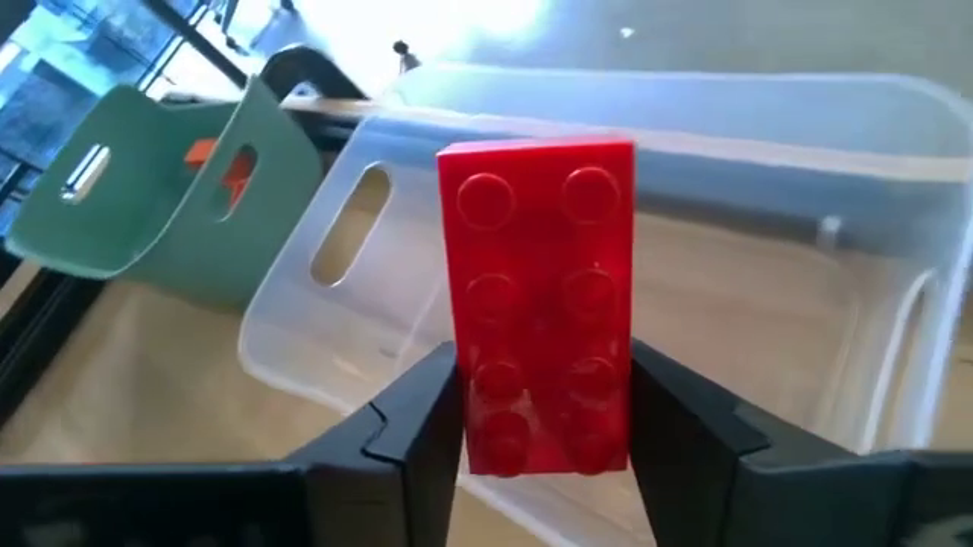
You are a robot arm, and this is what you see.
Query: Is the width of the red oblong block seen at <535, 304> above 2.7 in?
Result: no
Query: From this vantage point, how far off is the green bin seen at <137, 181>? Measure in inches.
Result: about 15.2 in
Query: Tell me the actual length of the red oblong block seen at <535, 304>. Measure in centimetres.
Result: about 6.1 cm
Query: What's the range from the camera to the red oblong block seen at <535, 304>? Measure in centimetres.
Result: about 8.6 cm
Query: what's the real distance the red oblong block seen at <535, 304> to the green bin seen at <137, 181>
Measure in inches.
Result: about 16.7 in
